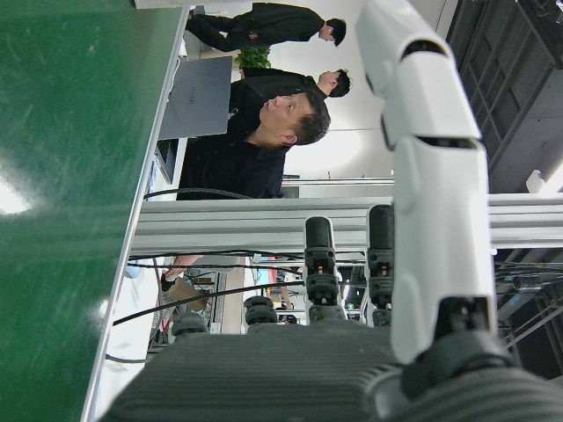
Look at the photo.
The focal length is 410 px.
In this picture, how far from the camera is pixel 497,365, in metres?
about 0.064m
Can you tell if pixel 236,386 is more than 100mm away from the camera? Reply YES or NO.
NO
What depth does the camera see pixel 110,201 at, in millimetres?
about 271mm
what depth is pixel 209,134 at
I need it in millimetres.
about 1053mm
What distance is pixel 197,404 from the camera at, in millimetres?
about 72mm
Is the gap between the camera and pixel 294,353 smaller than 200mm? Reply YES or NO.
YES
